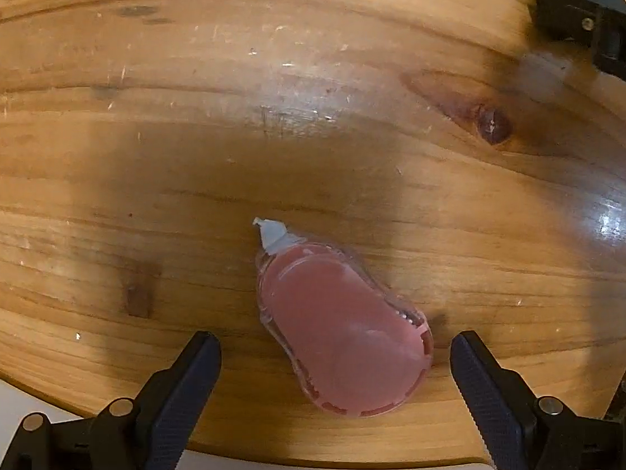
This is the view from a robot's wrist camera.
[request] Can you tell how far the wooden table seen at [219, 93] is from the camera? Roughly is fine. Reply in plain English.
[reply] Somewhere near 4 inches.
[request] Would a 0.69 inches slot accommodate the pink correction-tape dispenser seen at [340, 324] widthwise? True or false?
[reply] false
